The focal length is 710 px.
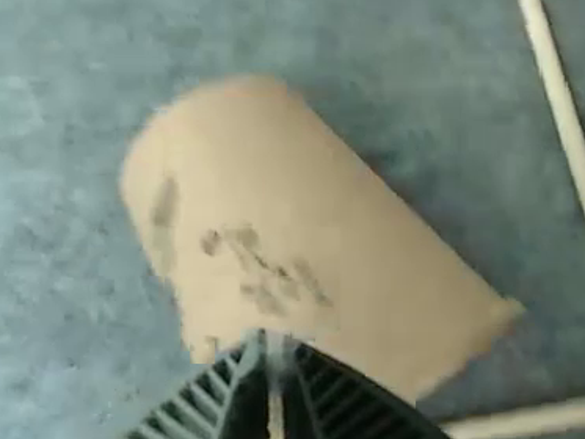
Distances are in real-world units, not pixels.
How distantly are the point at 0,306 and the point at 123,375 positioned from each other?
45 millimetres

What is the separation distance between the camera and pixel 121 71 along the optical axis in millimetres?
226

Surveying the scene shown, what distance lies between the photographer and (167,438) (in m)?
0.098

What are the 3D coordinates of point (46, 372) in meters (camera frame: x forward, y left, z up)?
(0.224, 0.076, -0.047)

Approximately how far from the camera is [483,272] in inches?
7.68

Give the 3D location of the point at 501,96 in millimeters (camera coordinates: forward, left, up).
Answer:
(197, -58, 34)

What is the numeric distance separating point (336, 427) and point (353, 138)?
12.0 centimetres

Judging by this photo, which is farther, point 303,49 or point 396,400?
point 303,49

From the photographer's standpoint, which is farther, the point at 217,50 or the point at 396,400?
the point at 217,50

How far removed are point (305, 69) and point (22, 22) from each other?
0.096 metres

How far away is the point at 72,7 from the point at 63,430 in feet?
0.436

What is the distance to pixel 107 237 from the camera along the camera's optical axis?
22.2cm

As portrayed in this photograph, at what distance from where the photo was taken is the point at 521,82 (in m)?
0.197

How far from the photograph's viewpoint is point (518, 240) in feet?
0.634

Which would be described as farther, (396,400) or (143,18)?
(143,18)

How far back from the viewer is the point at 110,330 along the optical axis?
222 millimetres

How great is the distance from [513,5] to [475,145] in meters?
0.042

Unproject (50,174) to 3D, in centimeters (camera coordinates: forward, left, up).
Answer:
(22.7, 7.5, 1.4)

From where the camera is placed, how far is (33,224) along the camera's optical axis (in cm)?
22.7

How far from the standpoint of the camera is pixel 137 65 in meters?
0.225

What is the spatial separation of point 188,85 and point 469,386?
0.121m
